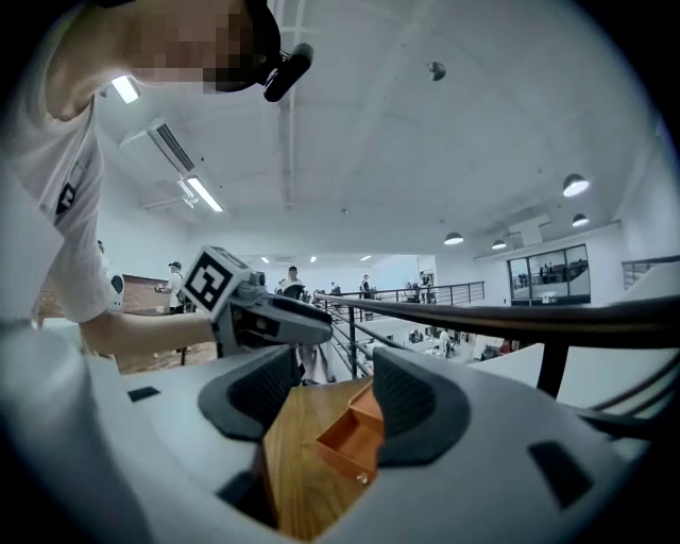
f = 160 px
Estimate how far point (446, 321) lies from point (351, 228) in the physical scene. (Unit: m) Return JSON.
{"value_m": 3.93}
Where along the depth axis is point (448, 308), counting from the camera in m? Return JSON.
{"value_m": 0.41}
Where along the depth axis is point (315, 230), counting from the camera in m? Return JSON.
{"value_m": 3.97}
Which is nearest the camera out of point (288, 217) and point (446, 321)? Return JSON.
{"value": "point (446, 321)"}
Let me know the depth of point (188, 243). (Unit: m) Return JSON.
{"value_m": 3.16}
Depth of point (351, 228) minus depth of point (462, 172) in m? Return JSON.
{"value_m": 1.69}
